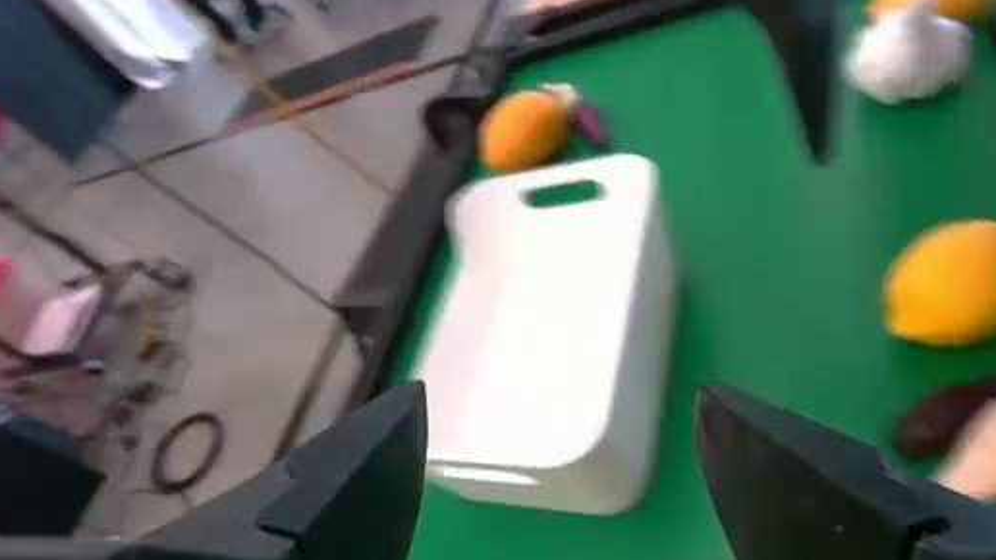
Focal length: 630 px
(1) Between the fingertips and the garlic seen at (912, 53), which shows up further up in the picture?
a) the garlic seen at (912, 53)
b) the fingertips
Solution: a) the garlic seen at (912, 53)
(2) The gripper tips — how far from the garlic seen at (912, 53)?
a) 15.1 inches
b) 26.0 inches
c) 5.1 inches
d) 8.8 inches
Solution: a) 15.1 inches
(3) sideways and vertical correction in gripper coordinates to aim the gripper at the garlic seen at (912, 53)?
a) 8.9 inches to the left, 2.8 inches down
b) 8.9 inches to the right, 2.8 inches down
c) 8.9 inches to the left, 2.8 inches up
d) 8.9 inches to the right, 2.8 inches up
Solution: d) 8.9 inches to the right, 2.8 inches up
